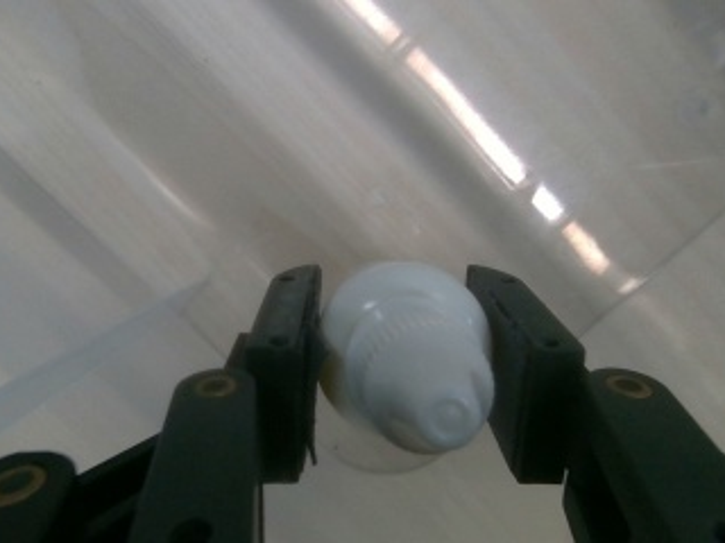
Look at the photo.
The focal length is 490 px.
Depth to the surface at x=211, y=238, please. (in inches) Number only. 5.9
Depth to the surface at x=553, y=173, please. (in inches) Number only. 5.7
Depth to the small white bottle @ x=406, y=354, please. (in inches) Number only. 2.9
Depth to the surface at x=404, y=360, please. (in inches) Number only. 2.8
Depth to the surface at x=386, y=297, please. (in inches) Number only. 3.3
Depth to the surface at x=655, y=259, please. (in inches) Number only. 5.9
